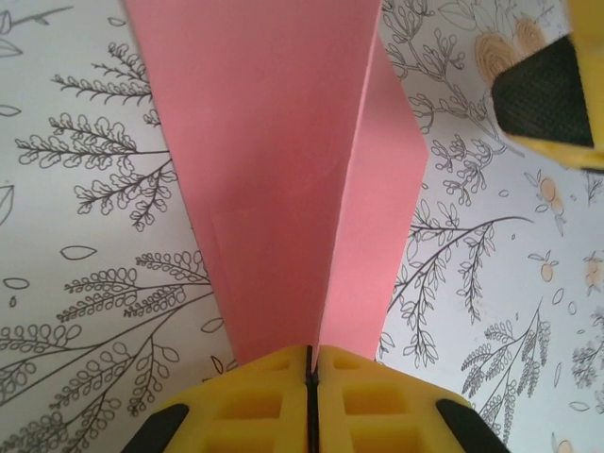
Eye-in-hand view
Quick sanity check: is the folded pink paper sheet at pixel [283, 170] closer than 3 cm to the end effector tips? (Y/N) N
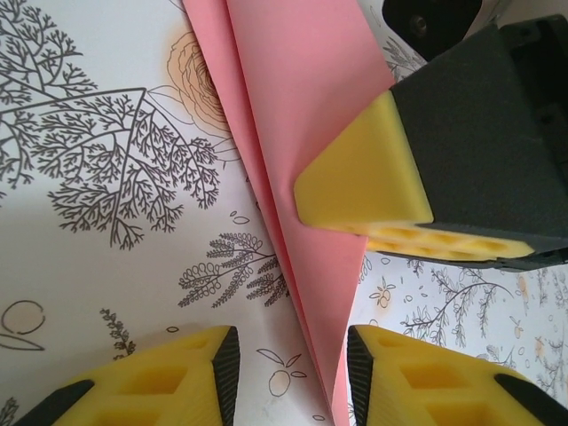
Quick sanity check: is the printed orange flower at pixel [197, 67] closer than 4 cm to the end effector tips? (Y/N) N
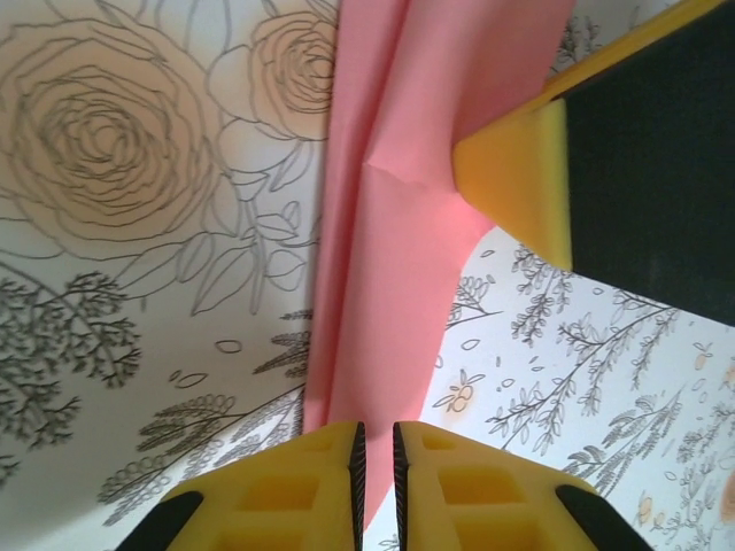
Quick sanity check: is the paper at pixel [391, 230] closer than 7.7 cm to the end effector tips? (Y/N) Y
